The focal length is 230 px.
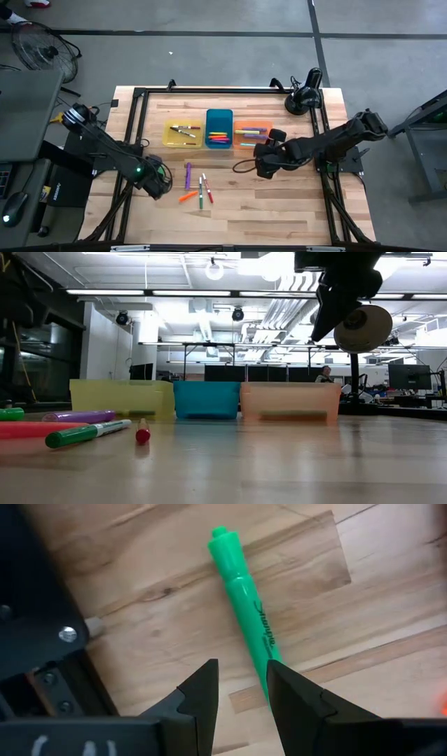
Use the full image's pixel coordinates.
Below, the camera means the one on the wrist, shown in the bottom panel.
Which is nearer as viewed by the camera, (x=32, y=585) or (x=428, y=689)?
(x=32, y=585)

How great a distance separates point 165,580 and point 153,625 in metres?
0.031

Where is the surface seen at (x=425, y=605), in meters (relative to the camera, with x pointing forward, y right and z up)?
(0.135, 0.121, 0.016)

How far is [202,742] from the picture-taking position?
68 millimetres

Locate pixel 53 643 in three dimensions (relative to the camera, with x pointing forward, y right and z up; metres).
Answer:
(0.130, -0.100, -0.006)

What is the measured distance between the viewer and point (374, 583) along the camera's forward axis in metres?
0.134

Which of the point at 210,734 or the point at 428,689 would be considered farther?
the point at 428,689

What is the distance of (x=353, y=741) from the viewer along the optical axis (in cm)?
4.7

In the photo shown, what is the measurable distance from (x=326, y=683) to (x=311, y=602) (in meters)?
0.056

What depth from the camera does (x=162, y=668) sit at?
6.23 inches

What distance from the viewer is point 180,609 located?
0.147 metres

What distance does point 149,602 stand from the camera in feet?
0.482

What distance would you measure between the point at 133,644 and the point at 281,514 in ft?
0.408

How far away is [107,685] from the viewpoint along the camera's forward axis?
16.4cm

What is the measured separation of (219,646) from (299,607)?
2.25 inches

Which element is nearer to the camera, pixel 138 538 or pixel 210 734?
pixel 210 734

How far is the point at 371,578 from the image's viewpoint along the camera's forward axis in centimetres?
13.4
